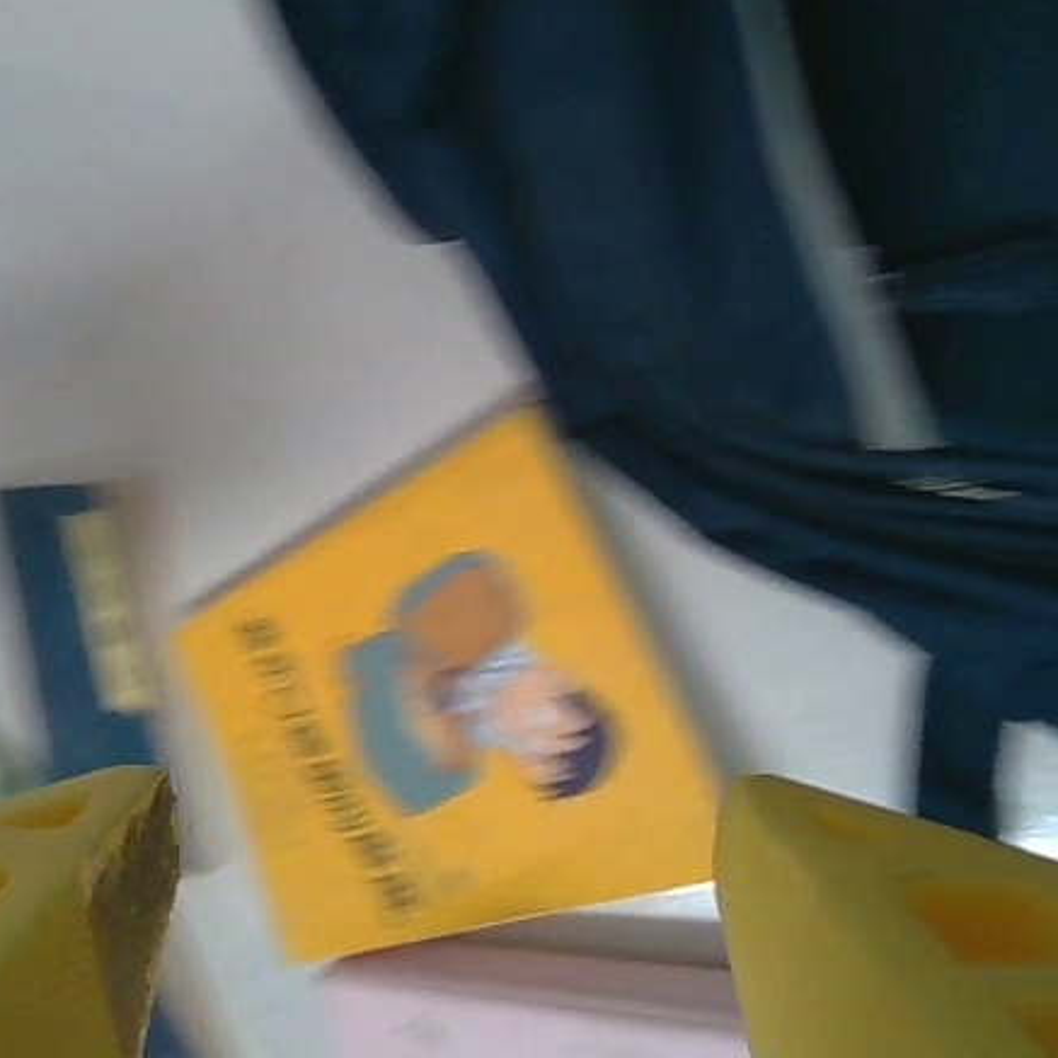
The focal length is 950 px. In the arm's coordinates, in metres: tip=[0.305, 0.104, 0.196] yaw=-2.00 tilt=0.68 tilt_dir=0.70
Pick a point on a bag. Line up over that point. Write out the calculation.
Bag: pixel (959, 296)
Where the gripper would land: (836, 527)
Gap right in the image ≈ 0.023 m
Gap up in the image ≈ 0.050 m
Image right, in the arm's axes = (cos(yaw), sin(yaw)) = (cos(-2.00), sin(-2.00)) = (-0.416, -0.909)
Image up, in the arm's axes = (-sin(yaw), cos(yaw)) = (0.909, -0.416)
Move = gap right × image right + gap up × image up = 0.023 × (-0.416, -0.909) + 0.050 × (0.909, -0.416) = (0.036, -0.042) m
New position = tip + move = (0.305, 0.104) + (0.036, -0.042) = (0.341, 0.062) m
Length of the move = √(0.036² + (-0.042)²) = 0.055 m
Lined up before moving (within 0.02 m)? 0.055 ≥ 0.02, so no
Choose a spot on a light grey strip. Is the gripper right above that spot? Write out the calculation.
Light grey strip: pixel (889, 405)
Where the gripper would land: (836, 527)
Gap right in the image ≈ 0.014 m
Gap up in the image ≈ 0.030 m
Image right, in the arm's axes = (cos(yaw), sin(yaw)) = (cos(-2.00), sin(-2.00)) = (-0.416, -0.909)
Image up, in the arm's axes = (-sin(yaw), cos(yaw)) = (0.909, -0.416)
Move = gap right × image right + gap up × image up = 0.014 × (-0.416, -0.909) + 0.030 × (0.909, -0.416) = (0.021, -0.025) m
New position = tip + move = (0.305, 0.104) + (0.021, -0.025) = (0.326, 0.079) m
Length of the move = √(0.021² + (-0.025)²) = 0.033 m
Lined up (within 0.02 m)? 0.033 ≥ 0.02, so no
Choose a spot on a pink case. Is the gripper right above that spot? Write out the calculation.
Pink case: pixel (444, 998)
Where the gripper would land: (836, 527)
Gap right in the image ≈ -0.114 m
Gap up in the image ≈ -0.184 m
Image right, in the arm's axes = (cos(yaw), sin(yaw)) = (cos(-2.00), sin(-2.00)) = (-0.416, -0.909)
Image up, in the arm's axes = (-sin(yaw), cos(yaw)) = (0.909, -0.416)
Move = gap right × image right + gap up × image up = -0.114 × (-0.416, -0.909) + (-0.184) × (0.909, -0.416) = (-0.120, 0.180) m
New position = tip + move = (0.305, 0.104) + (-0.120, 0.180) = (0.185, 0.284) m
Length of the move = √((-0.120)² + 0.180²) = 0.216 m
Lined up (within 0.02 m)? 0.216 ≥ 0.02, so no
